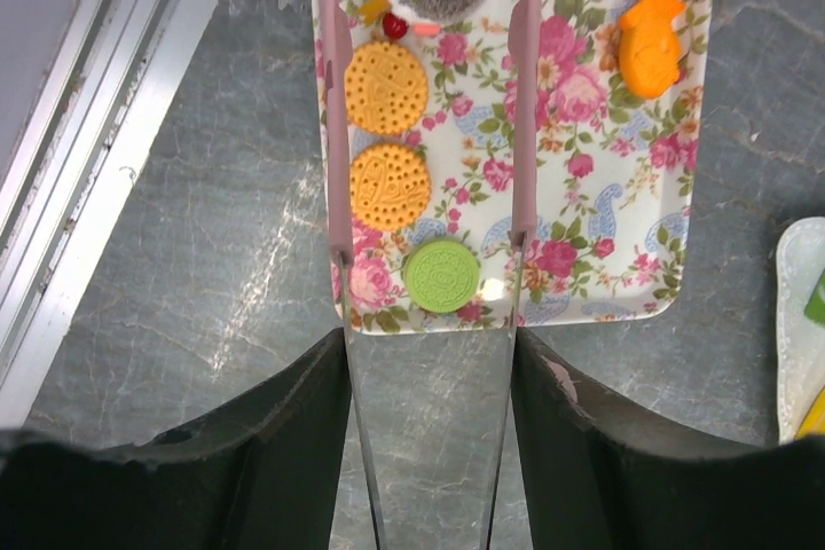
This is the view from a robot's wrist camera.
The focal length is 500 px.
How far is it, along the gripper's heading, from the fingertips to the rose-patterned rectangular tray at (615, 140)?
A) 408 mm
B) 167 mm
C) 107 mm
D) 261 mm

B

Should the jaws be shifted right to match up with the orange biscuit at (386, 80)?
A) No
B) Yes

A

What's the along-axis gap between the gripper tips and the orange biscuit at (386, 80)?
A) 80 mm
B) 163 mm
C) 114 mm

B

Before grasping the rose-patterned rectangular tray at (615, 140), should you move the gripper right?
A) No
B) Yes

B

